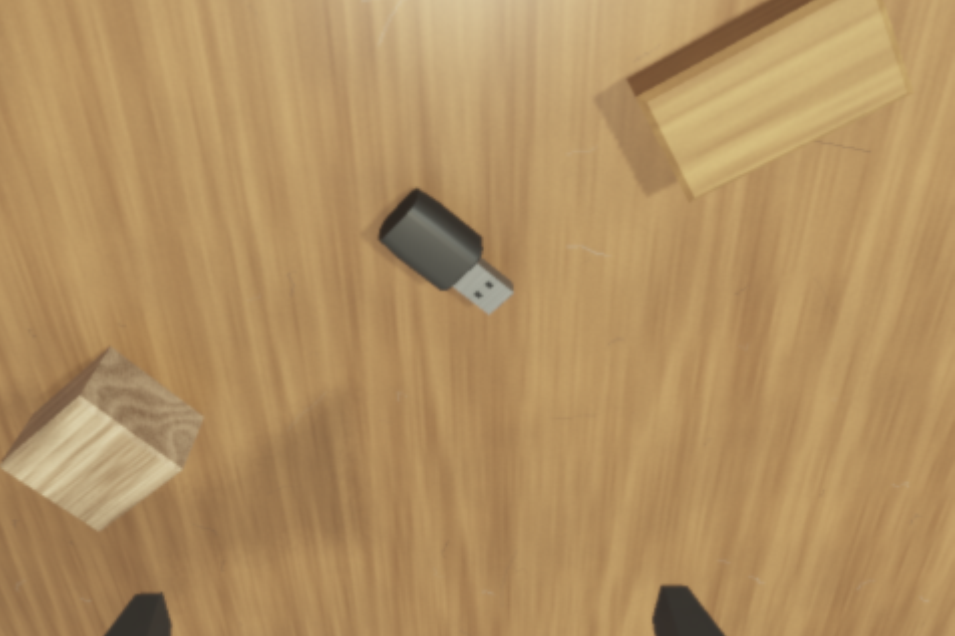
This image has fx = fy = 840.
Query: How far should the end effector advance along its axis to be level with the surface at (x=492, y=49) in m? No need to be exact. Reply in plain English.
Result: Still 0.10 meters.
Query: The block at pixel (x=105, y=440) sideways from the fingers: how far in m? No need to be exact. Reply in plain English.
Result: 0.07 meters left.
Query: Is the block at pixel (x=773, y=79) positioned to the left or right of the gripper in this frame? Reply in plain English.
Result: Hmm, right.
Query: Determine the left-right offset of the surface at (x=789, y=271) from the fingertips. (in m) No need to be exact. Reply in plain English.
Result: Should be 0.09 meters right.
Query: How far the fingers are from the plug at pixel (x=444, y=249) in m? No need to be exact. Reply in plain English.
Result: Around 0.09 meters to the plug at pixel (x=444, y=249).
